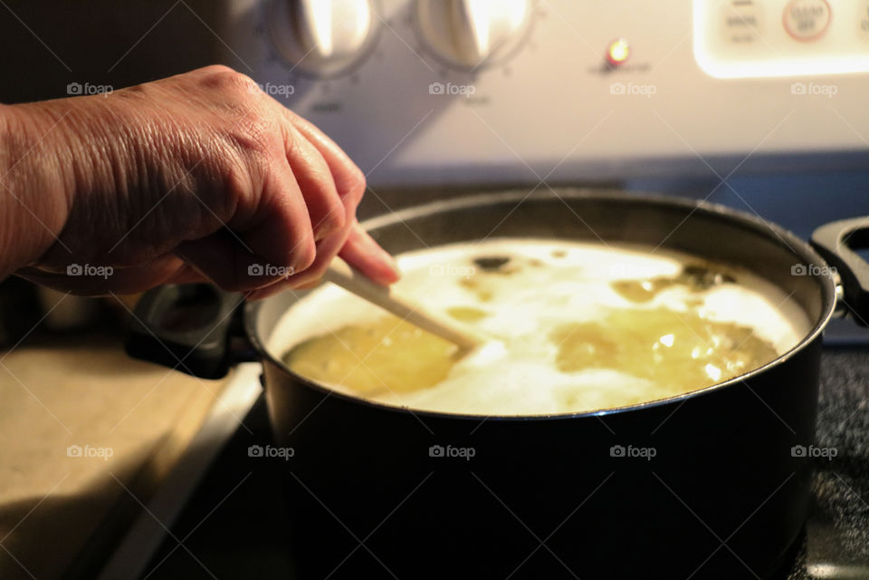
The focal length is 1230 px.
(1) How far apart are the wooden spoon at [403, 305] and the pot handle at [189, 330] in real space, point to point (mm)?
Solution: The distance is about 88 millimeters.
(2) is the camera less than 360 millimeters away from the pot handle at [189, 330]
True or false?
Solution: False
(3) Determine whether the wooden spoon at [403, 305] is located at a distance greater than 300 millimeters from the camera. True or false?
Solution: True
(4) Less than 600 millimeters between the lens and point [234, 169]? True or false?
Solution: True
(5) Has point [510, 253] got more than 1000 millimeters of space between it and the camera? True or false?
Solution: False
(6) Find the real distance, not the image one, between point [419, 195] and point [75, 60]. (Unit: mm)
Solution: Somewhere around 179 millimeters.
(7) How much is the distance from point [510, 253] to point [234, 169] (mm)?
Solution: Roughly 212 millimeters.
